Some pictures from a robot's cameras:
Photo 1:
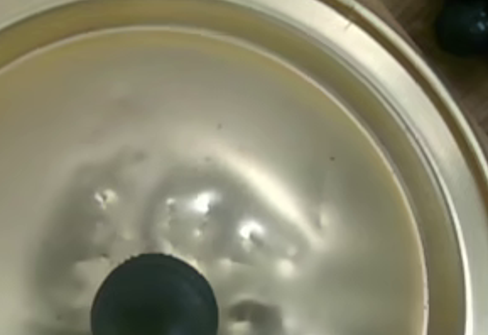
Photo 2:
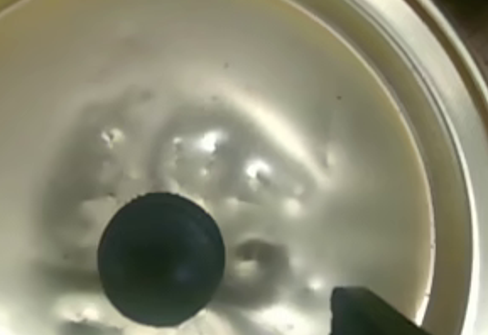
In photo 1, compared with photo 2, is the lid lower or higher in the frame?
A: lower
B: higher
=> A
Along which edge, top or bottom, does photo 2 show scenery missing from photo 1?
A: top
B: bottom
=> B
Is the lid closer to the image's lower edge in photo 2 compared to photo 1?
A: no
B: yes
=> A
